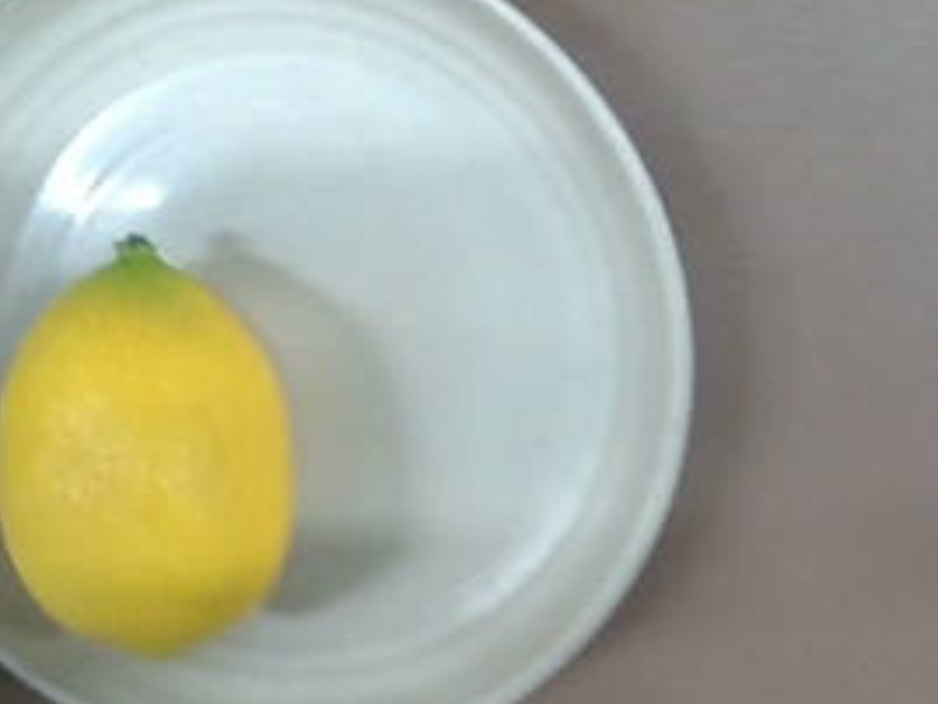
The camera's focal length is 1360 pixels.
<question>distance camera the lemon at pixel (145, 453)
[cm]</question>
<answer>Roughly 27.0 cm from the viewpoint.</answer>
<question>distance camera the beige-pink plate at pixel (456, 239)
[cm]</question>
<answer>Roughly 31.5 cm from the viewpoint.</answer>
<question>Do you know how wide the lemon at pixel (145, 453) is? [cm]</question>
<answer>I'd put it at 7.4 cm.</answer>
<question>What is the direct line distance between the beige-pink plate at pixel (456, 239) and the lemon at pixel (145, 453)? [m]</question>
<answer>Somewhere around 0.088 m.</answer>
